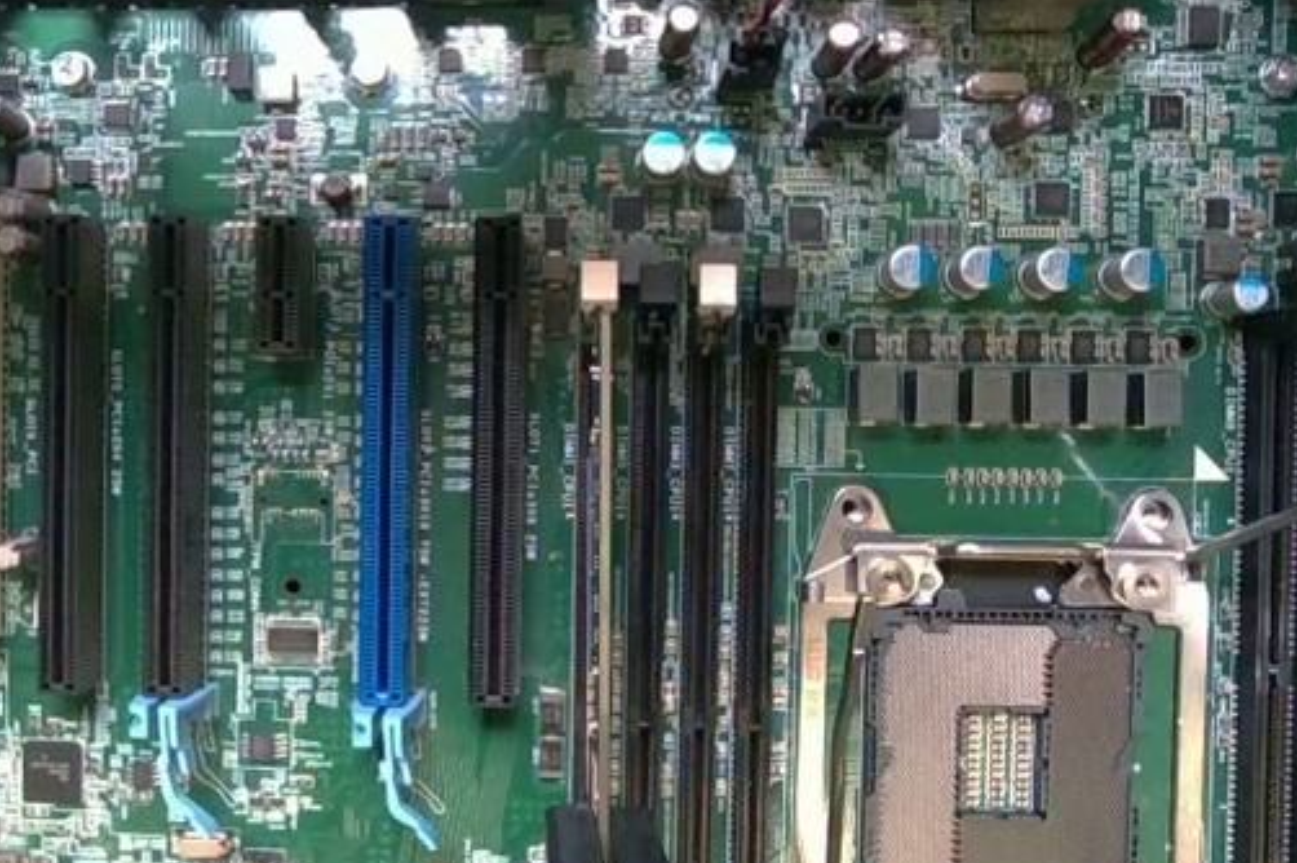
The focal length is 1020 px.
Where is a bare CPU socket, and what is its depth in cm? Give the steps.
Location: (1001, 758)
Opposite edges: (866, 759), (1129, 767)
Apparent size = √((1129 − 866)² + (767 − 759)²) = 263 px
Actual size ≈ 5.0 cm
Distance = focal length × actual size / apparent size = 1020 × 5.0 / 263 = 19.4 cm
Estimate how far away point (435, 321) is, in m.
0.196
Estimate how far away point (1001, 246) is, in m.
0.192
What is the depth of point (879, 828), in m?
0.192
